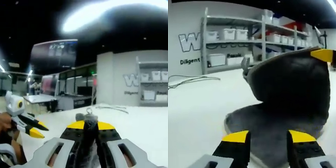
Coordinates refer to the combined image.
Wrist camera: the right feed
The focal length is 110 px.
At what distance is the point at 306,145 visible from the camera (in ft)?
0.232

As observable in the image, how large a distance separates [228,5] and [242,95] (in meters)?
3.145

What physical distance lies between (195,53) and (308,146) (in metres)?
2.835

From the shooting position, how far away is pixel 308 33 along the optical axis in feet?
13.700

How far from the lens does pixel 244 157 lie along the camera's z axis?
6.9 centimetres

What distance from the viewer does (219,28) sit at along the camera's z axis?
2.486 m

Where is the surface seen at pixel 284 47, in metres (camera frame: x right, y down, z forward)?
(1.231, -1.412, 3.858)

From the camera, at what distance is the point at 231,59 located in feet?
8.538

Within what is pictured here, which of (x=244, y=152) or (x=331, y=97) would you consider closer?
(x=244, y=152)

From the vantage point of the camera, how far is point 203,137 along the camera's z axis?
201 millimetres

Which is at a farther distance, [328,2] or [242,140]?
[328,2]

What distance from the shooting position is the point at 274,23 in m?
2.817

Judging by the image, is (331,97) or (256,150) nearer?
(256,150)

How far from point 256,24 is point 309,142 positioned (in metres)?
3.192

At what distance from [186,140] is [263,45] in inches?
107.29

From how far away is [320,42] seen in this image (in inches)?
65.29

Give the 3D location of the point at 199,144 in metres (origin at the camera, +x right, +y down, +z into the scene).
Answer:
(-0.115, 0.124, 0.180)
